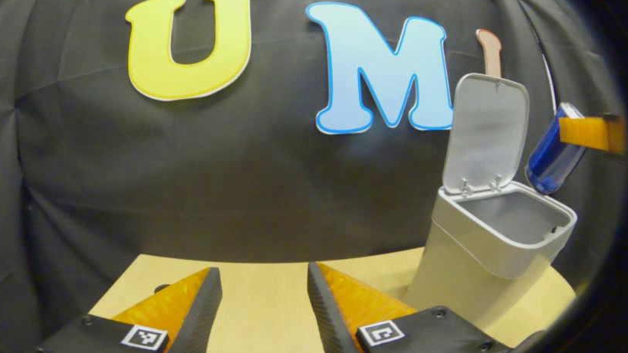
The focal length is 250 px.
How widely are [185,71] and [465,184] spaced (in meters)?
0.598

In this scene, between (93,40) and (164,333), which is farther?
(93,40)

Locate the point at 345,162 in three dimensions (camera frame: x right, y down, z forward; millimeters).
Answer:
(70, -34, 539)

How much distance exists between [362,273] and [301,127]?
44.0 centimetres

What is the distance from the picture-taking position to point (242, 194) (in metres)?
0.534

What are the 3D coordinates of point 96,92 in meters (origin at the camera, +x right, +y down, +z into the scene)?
(-0.513, -0.233, 0.384)

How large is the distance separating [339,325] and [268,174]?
463 millimetres

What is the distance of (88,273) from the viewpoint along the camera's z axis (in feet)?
1.714

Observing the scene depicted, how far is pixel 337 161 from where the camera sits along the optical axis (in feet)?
1.755

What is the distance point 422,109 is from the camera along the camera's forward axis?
52.5 centimetres

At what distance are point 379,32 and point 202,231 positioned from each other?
0.696 metres

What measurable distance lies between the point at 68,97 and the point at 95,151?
0.656 ft

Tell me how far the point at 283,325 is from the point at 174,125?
1.753 ft

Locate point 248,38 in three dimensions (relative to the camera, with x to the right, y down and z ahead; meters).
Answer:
(-0.122, -0.330, 0.425)

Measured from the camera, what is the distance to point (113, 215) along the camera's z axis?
0.491 m

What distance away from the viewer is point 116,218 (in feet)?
1.629

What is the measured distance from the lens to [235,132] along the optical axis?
1.589ft

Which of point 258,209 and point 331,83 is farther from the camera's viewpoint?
point 258,209

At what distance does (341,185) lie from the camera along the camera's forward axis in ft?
1.834

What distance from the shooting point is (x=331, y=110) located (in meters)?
0.487
